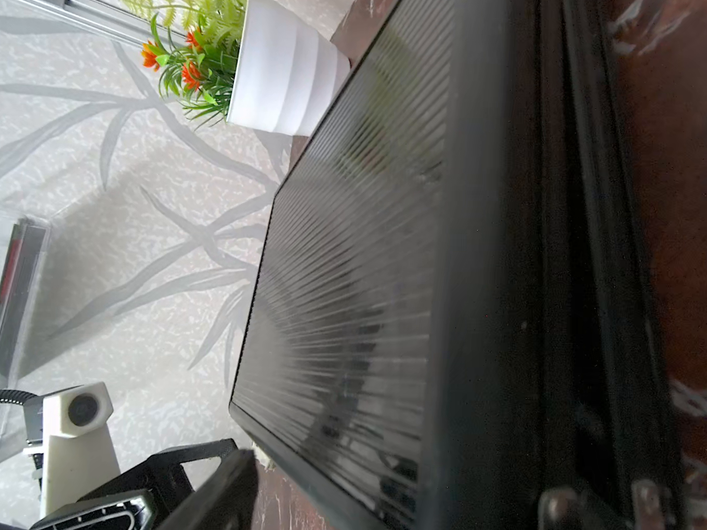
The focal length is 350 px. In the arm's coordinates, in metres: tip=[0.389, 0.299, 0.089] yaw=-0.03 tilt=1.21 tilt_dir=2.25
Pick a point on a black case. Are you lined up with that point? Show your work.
Black case: at (359, 275)
Going straight down, the gripper lands at: (390, 465)
Offset right in the image ≈ -0.034 m
Offset up in the image ≈ 0.060 m
Image right, in the arm's axes = (cos(yaw), sin(yaw)) = (cos(-0.03), sin(-0.03)) = (1.000, -0.030)
Image up, in the arm's axes = (-sin(yaw), cos(yaw)) = (0.030, 1.000)
Move = offset right · image right + offset up · image up = -0.034 · (1.000, -0.030) + 0.060 · (0.030, 1.000) = (-0.032, 0.061) m
Target = tip + move = (0.389, 0.299) + (-0.032, 0.061) = (0.357, 0.360) m
Distance to move = √((-0.032)² + 0.061²) = 0.069 m
Lined up (within 0.02 m)? 0.069 ≥ 0.02, so no
